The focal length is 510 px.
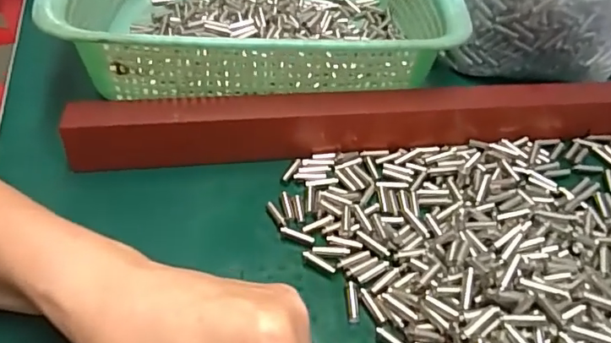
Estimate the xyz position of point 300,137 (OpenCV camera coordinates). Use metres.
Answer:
(-0.003, -0.024, 0.347)

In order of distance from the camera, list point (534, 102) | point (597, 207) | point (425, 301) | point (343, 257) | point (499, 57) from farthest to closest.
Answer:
point (499, 57) > point (534, 102) > point (597, 207) > point (343, 257) > point (425, 301)

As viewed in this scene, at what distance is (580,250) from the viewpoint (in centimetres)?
28.4

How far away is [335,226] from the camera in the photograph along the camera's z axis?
309mm

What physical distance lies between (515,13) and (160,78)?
10.48 inches

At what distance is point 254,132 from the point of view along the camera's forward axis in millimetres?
339

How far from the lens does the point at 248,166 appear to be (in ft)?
1.155

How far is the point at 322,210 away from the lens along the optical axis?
31.6 cm

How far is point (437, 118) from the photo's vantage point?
346 millimetres

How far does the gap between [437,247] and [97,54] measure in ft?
0.795

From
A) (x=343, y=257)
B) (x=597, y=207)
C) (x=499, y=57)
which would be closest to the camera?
(x=343, y=257)

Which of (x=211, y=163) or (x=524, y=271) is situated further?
(x=211, y=163)

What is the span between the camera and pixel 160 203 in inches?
13.67

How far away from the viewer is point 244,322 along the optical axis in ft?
0.635

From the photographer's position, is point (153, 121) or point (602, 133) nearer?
point (153, 121)

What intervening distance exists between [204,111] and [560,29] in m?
0.271

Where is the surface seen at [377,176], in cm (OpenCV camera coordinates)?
(4.9, 0.3, 34.4)

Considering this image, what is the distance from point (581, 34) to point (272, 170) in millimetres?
262

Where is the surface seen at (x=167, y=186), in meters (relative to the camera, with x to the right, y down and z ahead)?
(-0.089, 0.009, 0.346)

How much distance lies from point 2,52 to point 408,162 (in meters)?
1.655

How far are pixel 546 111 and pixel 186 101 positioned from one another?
0.256m

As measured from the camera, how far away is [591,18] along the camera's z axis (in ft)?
1.223

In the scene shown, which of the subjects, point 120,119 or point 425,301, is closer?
point 425,301
